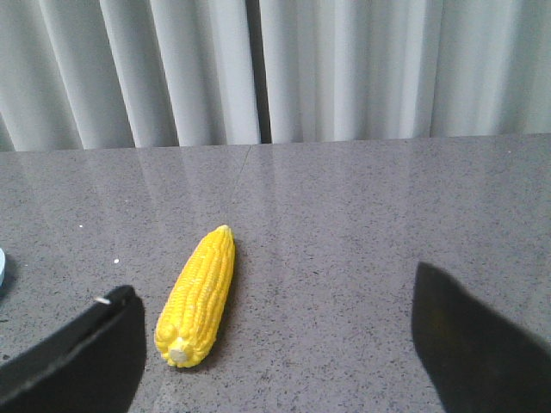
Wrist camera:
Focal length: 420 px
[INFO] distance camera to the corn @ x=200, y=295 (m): 0.37
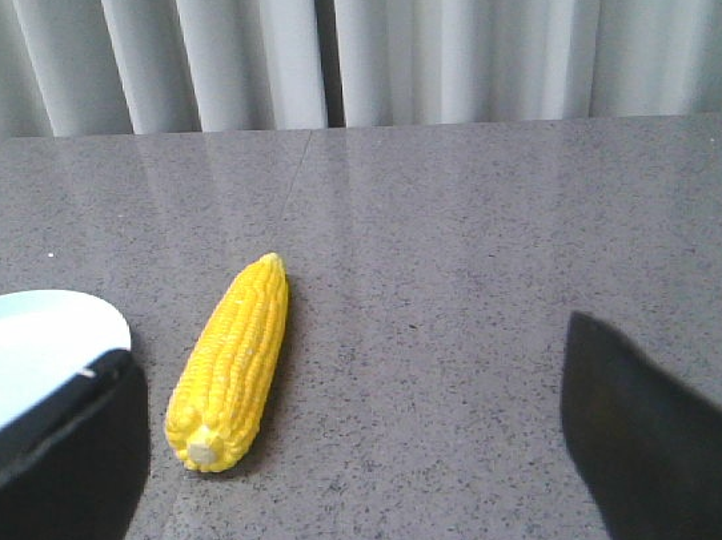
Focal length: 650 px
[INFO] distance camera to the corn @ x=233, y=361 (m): 0.37
